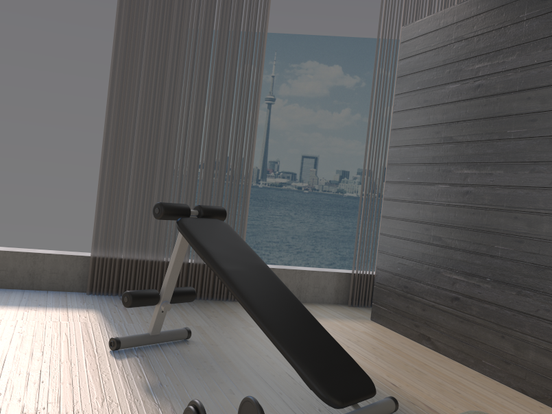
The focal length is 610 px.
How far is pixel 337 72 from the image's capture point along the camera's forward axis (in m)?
33.6

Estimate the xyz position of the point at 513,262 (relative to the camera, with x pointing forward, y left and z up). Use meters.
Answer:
(3.16, -1.22, -0.29)

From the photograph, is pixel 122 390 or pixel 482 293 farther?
pixel 482 293

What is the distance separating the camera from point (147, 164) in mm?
4326

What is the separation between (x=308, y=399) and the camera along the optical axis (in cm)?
258

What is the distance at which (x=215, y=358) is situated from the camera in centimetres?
302

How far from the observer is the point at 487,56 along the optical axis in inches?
138

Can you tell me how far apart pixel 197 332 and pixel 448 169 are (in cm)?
180

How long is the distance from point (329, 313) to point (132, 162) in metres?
1.81

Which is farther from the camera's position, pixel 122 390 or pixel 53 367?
pixel 53 367

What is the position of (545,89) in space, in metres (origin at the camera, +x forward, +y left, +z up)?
(3.06, -1.34, 0.59)

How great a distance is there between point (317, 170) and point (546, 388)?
3109cm

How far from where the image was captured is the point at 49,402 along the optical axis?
221 centimetres

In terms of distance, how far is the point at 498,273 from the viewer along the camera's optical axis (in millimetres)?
3257

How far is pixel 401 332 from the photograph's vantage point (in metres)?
4.07

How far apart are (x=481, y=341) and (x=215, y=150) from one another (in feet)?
7.38

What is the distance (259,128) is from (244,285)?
32.1 meters

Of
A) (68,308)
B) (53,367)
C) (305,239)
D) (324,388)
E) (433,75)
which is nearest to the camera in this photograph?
(324,388)

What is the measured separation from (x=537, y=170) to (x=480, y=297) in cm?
77

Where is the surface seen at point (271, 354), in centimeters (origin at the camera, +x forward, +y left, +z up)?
(323, 3, -78)

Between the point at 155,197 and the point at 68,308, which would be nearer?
the point at 68,308

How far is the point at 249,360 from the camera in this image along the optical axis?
3066 mm

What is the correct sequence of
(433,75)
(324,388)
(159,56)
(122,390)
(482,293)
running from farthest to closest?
(159,56)
(433,75)
(482,293)
(122,390)
(324,388)
